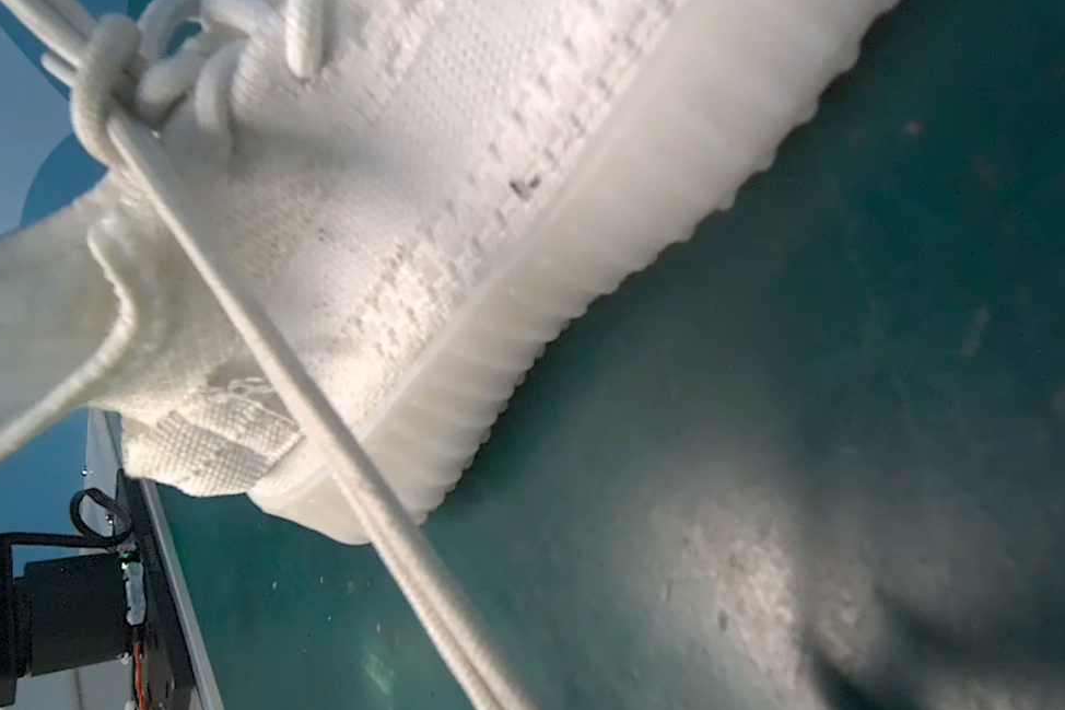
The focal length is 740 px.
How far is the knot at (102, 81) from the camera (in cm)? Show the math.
Actual size ≈ 2.2 cm
Edge pixels: (89, 153), (115, 14)
Size in pixels = √((115 − 89)² + (153 − 14)²) = 141 px
Depth = focal length × actual size / size in pixels = 740 × 2.2 / 141 = 11.5 cm
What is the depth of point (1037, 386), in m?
0.080
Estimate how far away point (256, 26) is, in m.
0.118
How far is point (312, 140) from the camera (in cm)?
11.9
